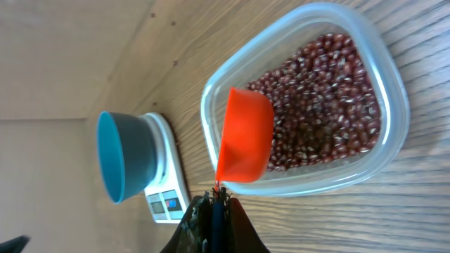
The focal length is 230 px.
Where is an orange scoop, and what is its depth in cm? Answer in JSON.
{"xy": [246, 145], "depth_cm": 13.5}
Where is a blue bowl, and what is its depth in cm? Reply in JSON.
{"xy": [125, 147], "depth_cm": 35.0}
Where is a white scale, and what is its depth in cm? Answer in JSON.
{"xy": [166, 192], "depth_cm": 42.4}
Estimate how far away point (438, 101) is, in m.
0.152
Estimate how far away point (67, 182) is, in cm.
98.3
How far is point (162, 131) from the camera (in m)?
0.412
